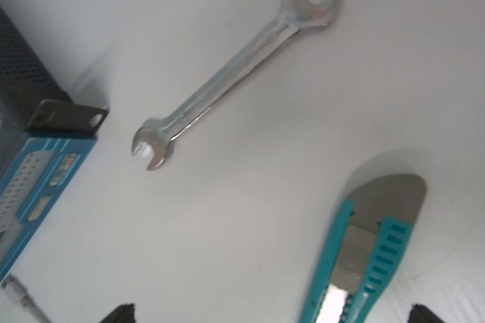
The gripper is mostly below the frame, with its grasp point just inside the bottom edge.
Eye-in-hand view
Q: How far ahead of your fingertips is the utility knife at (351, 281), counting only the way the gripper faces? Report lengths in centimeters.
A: Around 3.4cm to go.
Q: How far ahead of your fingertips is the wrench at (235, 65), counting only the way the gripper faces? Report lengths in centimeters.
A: Around 10.7cm to go.
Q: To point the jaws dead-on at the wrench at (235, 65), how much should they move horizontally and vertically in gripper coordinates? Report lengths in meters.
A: It's 0.022m to the left and 0.061m up.
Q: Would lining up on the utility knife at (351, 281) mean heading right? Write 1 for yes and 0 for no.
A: 1
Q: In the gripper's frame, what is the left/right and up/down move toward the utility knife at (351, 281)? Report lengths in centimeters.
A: Shift 3.8cm to the right and 2.0cm down.
